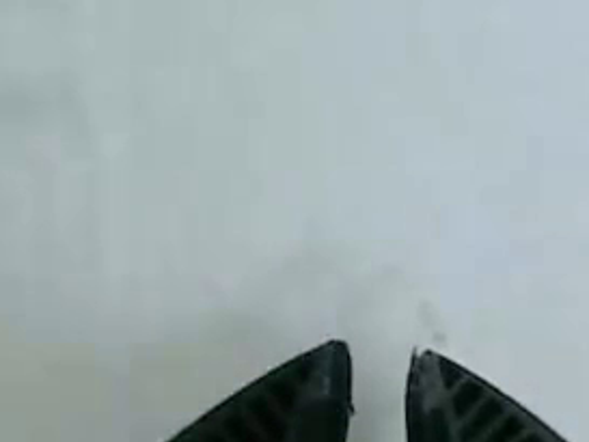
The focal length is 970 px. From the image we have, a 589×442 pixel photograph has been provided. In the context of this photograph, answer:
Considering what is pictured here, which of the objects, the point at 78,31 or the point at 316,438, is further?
the point at 78,31

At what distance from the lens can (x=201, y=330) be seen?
0.167 metres

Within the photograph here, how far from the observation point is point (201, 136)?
0.176 meters

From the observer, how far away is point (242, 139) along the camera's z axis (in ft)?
0.578

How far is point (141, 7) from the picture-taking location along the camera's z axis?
183mm

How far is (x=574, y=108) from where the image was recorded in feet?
0.583

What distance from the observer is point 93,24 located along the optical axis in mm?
182

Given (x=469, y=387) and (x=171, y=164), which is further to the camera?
(x=171, y=164)

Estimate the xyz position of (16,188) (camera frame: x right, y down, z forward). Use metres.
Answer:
(-0.047, -0.005, 0.174)

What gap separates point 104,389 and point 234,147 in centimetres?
4.7

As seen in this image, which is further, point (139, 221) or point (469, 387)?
point (139, 221)

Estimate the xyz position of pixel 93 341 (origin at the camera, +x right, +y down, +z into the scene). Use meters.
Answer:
(-0.033, 0.020, 0.167)

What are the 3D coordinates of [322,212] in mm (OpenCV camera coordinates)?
(5, -2, 173)

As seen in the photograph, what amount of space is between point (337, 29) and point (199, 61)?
2.6 centimetres

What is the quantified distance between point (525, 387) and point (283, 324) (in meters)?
0.044

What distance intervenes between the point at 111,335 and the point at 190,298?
0.014 meters

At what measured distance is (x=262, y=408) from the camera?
0.400 feet

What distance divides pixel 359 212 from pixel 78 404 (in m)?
0.057

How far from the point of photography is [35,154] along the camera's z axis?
0.176 metres

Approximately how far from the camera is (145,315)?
16.8 cm

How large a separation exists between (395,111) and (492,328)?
4.3cm
